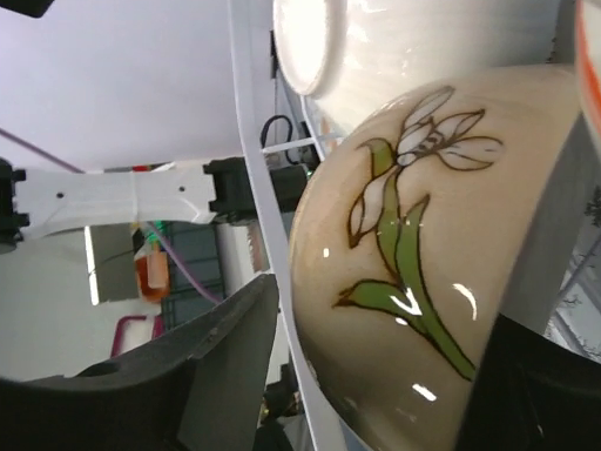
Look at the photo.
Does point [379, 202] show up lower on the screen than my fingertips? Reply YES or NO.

NO.

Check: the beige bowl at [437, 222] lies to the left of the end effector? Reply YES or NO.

NO.

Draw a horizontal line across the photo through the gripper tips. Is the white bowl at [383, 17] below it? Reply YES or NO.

NO.

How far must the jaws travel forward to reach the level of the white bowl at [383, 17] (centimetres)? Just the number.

5.6

